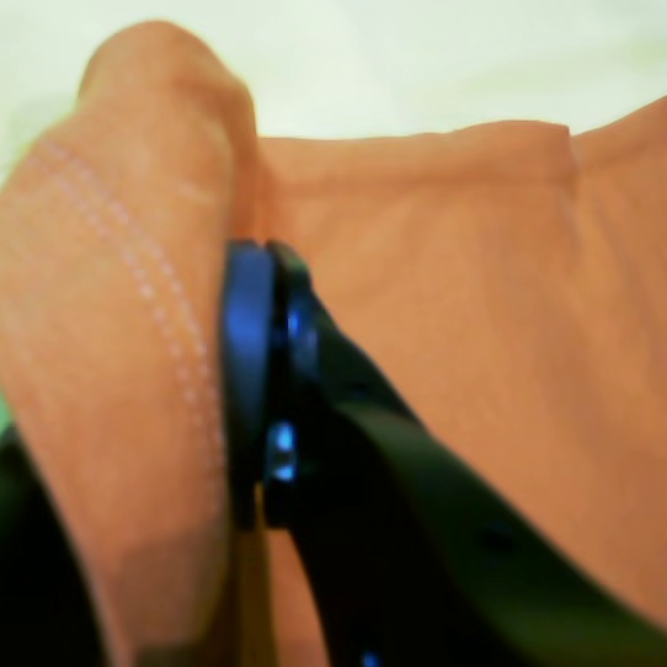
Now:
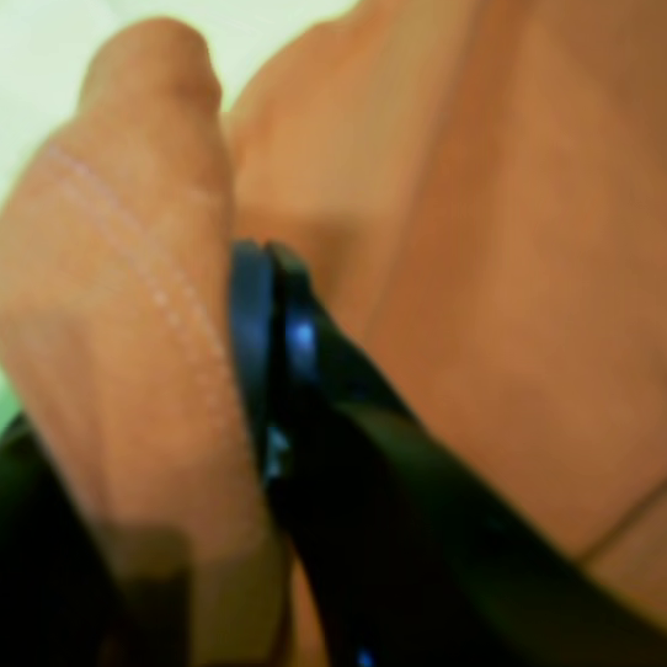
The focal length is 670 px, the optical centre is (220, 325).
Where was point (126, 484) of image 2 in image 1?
moved
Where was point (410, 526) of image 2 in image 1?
on the gripper
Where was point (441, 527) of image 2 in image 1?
on the gripper
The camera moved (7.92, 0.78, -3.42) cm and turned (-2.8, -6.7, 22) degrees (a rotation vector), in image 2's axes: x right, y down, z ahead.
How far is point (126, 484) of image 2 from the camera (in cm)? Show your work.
Match in image 1: it moved, so can't triangulate
Depth by eye ≈ 8.4 cm
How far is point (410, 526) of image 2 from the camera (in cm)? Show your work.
Match in image 1: it moves with the camera, so can't triangulate
Depth by eye ≈ 6.9 cm
